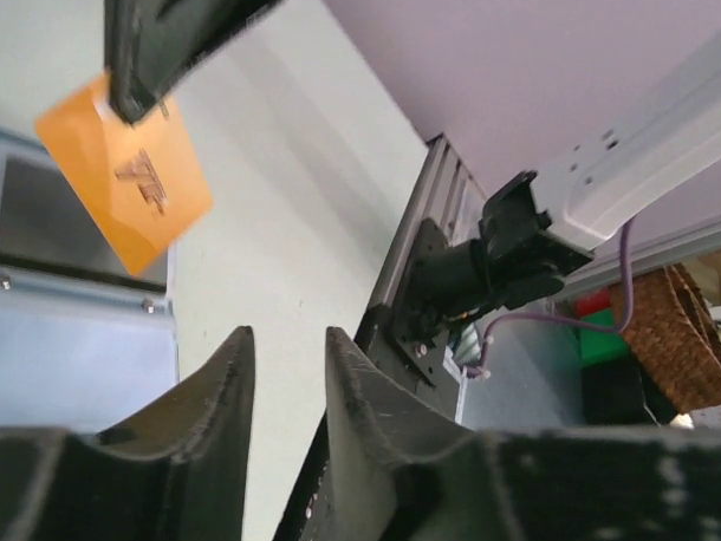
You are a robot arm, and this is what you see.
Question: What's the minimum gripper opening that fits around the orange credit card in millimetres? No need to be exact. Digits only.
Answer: 52

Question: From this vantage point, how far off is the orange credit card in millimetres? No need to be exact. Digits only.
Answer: 199

